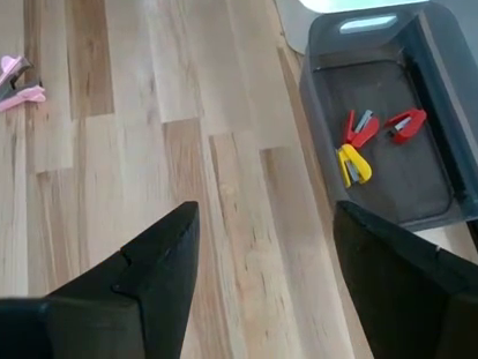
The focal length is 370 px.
Coming at the pink stapler from the side opposite the gripper: is that from the right or left in the image?
Answer:
Left
If a printed copy of the photo were rotated by 180 degrees once, where would the pink stapler be, right or left?
Answer:
Right
